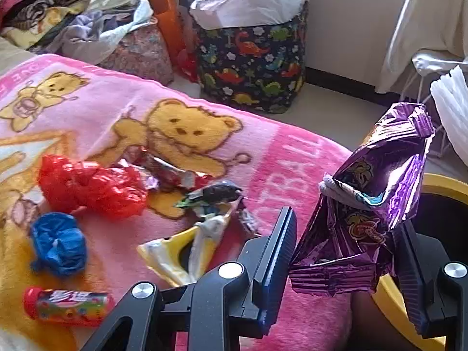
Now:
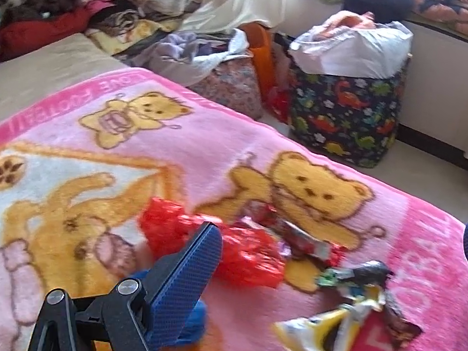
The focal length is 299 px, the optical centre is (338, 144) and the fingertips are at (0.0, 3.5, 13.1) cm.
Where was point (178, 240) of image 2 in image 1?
[63, 186]
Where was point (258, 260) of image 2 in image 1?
[126, 192]
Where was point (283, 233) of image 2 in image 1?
[153, 169]
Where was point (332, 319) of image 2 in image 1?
[184, 235]
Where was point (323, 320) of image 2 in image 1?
[175, 237]
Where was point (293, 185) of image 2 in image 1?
[166, 127]
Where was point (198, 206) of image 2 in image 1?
[86, 159]
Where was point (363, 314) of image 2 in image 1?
[215, 231]
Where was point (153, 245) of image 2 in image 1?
[47, 195]
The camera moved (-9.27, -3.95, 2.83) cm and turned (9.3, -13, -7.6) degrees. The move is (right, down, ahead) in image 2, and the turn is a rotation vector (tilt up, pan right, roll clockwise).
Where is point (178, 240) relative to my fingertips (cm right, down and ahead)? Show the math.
In image 1: (63, 186)
Lens distortion: too large to triangulate
Depth: about 22.9 cm
Right of the camera: about -14.3 cm
Down from the camera: about 8.6 cm
Offset = (right, down, depth) - fingertips = (-14.3, 8.6, 22.9) - (0.0, 3.5, 13.1) = (-14.3, 5.1, 9.8) cm
Is that point where the fingertips would close? no
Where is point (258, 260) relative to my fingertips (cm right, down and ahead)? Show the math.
In image 1: (126, 192)
Lens distortion: too large to triangulate
Depth: about 25.4 cm
Right of the camera: about -7.4 cm
Down from the camera: about 10.7 cm
Offset = (right, down, depth) - fingertips = (-7.4, 10.7, 25.4) - (0.0, 3.5, 13.1) = (-7.4, 7.2, 12.3) cm
Is that point where the fingertips would close? no
